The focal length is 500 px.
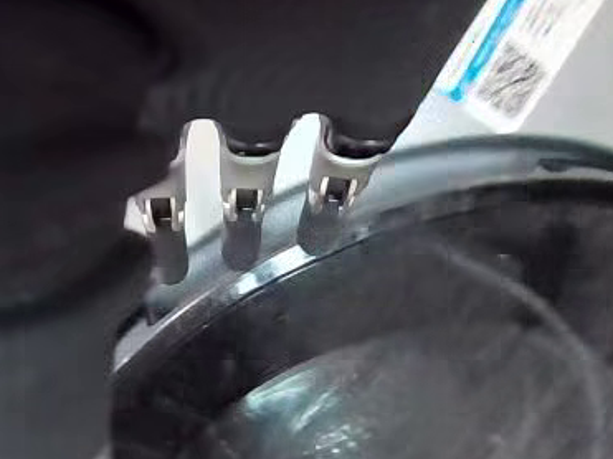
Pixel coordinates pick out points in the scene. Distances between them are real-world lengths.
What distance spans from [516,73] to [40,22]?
0.705 feet

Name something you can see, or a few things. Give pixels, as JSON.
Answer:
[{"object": "door", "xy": [400, 431]}]

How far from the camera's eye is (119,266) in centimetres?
6.8

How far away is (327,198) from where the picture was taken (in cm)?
14.7

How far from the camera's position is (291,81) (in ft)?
0.25

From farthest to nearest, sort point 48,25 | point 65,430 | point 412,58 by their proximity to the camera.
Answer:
1. point 412,58
2. point 65,430
3. point 48,25

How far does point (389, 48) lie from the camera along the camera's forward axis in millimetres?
77

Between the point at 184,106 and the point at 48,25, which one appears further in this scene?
the point at 184,106

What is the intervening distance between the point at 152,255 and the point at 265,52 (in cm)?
3.4

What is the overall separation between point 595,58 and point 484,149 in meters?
0.06

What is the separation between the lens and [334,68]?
0.246 ft

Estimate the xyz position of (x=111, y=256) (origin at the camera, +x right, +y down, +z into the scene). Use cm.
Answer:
(-2.7, 0.4, 6.7)

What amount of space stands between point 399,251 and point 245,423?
0.11 meters

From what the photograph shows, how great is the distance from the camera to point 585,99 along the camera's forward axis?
240mm

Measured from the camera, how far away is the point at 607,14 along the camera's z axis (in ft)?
0.76

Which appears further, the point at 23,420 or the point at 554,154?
the point at 554,154

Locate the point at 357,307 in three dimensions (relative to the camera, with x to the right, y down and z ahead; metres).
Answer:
(0.020, 0.032, 0.204)

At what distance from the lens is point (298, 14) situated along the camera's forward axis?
0.214 ft
